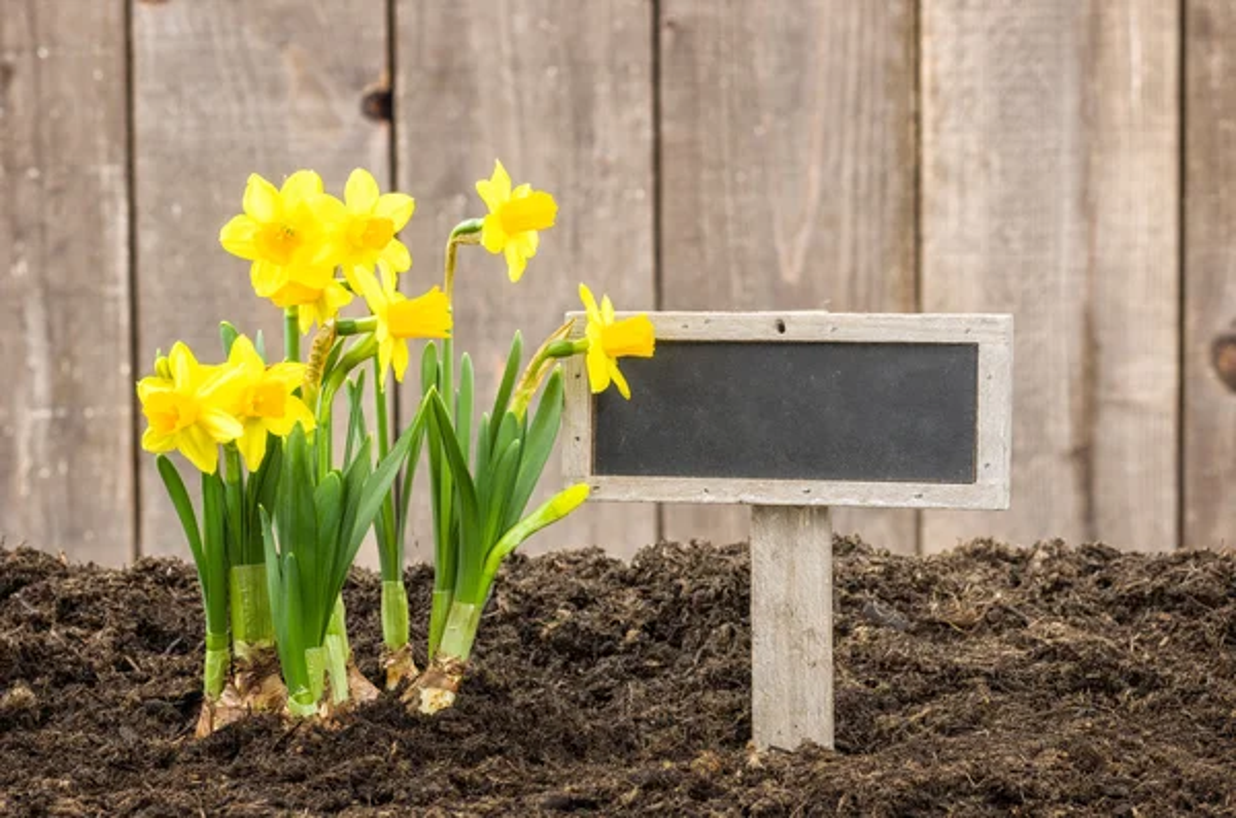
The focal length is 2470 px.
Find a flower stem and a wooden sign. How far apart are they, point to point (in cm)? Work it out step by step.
Flower stem: at (390, 499), depth ~ 105.2 cm
Wooden sign: at (802, 456), depth ~ 101.3 cm
Offset across the image ~ 17.3 cm
Depth offset = 105.2 - 101.3 = 3.9 cm
Distance = sqrt(offset across the image**2 + depth offset**2) = sqrt(17.3**2 + 3.9**2) = 17.7 cm
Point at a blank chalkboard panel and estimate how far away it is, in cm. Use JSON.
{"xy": [796, 413], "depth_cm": 101.3}
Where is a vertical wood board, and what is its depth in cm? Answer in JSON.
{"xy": [792, 627], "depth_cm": 103.4}
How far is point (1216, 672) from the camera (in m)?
1.13
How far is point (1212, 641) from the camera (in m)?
1.16
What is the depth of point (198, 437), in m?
0.97
